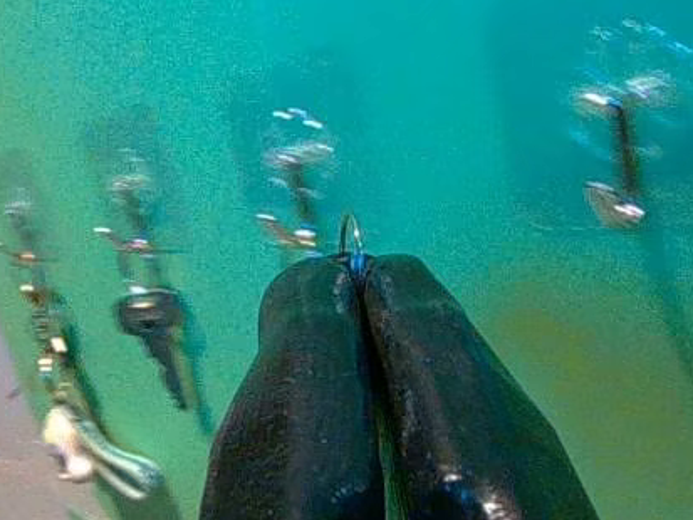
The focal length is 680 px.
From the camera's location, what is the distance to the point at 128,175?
0.717 feet

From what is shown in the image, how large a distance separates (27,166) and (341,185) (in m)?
0.168

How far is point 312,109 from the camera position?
157 millimetres

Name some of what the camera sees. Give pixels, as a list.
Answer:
- key ring (351,235)

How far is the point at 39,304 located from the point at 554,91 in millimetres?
263

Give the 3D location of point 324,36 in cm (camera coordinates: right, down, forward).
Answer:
(-0.5, -4.9, 14.8)

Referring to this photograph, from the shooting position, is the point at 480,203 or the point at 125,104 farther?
the point at 125,104

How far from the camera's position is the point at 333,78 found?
0.150m

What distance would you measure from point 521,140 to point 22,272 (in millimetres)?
258

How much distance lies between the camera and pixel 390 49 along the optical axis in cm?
13.9

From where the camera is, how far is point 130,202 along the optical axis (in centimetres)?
22.3

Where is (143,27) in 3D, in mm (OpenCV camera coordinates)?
(-57, -65, 186)

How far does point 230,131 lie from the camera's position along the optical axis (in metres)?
0.178

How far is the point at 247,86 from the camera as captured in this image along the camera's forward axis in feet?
0.549

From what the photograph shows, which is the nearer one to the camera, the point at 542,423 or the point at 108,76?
the point at 542,423

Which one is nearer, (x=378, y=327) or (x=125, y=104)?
(x=378, y=327)

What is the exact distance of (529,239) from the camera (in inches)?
5.27

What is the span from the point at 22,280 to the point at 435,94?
0.247 metres
